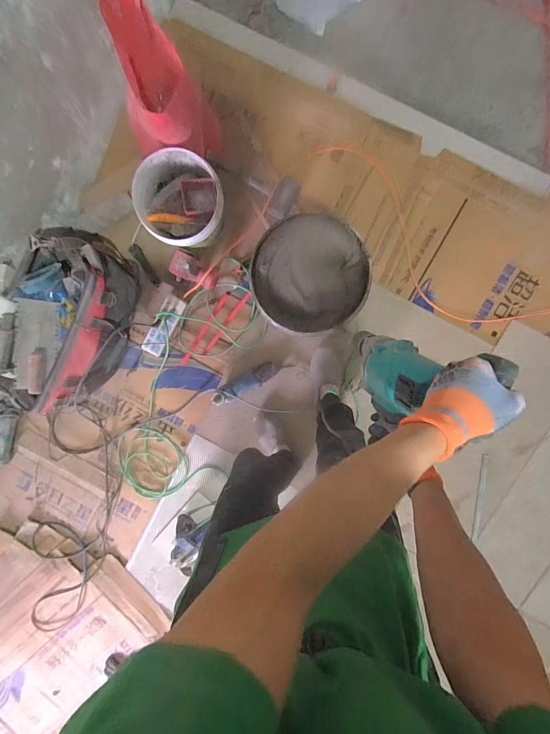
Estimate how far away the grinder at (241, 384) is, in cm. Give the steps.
Endpoints: (211, 400), (277, 367)
True size ≈ 26.1 cm
Apparent size = √((277 - 211)² + (400 - 367)²) = 74 px
Focal length ≈ 340 px
Distance from the camera = focal length · true size / apparent size = 340 · 26.1 / 74 = 119.9 cm
